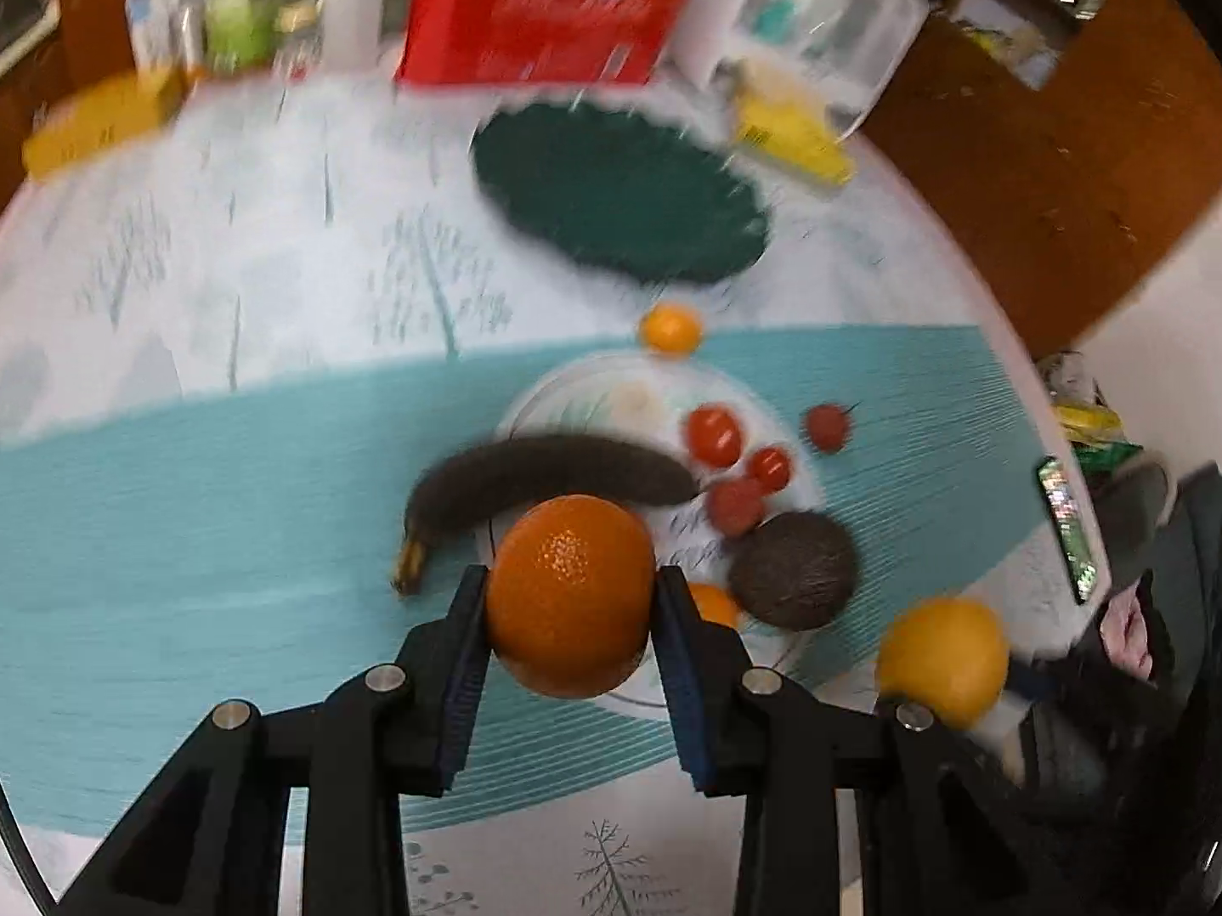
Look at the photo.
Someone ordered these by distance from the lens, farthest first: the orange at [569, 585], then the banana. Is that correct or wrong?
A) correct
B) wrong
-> B)
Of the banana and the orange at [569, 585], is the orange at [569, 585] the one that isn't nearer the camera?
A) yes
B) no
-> B)
